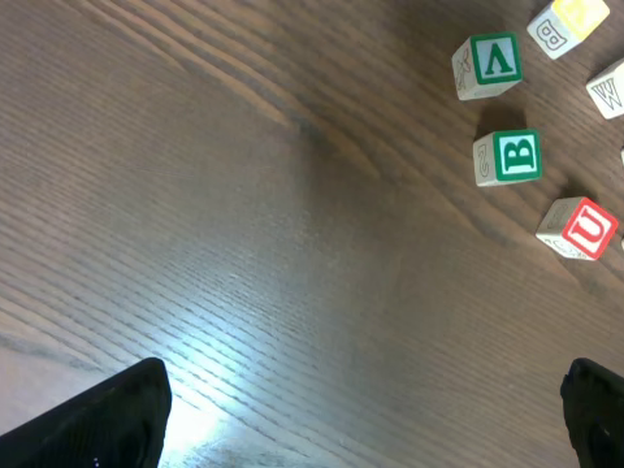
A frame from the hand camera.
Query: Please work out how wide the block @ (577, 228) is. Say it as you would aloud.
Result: forty-two millimetres
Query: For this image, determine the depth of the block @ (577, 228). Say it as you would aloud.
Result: two hundred sixty-one millimetres
